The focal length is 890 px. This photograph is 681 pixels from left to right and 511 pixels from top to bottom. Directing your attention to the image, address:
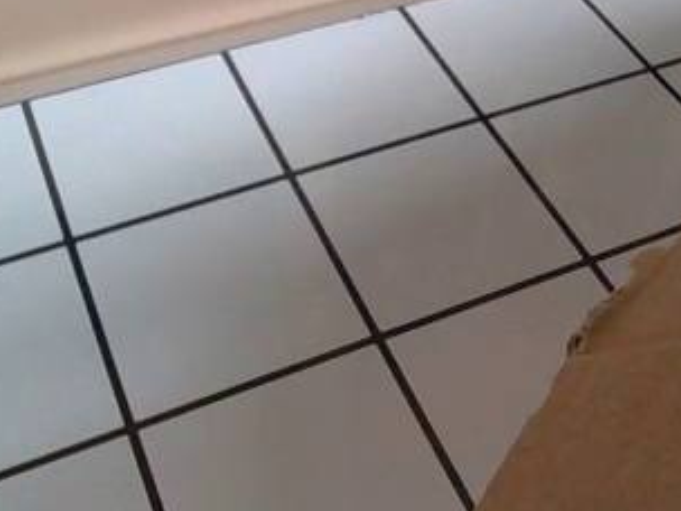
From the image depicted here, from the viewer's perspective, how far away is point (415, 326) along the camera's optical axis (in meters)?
0.357

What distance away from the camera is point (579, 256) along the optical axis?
0.377 m

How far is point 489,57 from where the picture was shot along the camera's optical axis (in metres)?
0.468

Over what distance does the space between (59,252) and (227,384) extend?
4.01 inches

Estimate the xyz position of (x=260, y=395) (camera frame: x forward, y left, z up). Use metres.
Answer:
(0.340, 0.030, -0.054)

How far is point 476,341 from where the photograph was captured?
351 mm

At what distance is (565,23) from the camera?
1.593 feet

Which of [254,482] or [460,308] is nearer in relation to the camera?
[254,482]

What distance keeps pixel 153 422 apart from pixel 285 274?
3.28 inches

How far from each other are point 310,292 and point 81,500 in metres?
0.119

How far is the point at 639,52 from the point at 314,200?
0.200 meters

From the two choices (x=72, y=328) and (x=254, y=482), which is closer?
(x=254, y=482)

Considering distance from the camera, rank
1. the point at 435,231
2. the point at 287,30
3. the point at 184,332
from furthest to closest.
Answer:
1. the point at 287,30
2. the point at 435,231
3. the point at 184,332

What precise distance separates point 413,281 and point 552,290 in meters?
0.059

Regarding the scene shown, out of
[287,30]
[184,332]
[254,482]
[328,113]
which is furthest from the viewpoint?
[287,30]

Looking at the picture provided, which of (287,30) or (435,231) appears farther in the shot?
(287,30)

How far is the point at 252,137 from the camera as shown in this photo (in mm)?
434

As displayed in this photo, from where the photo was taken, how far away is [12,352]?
35.8 centimetres

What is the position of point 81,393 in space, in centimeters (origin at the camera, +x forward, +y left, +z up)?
(34.4, 9.7, -5.3)

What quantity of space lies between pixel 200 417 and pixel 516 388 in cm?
12.0

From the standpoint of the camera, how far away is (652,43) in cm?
47.2

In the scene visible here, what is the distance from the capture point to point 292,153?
42.6 cm

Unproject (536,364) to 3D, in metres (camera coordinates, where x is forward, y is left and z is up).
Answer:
(0.342, -0.077, -0.043)
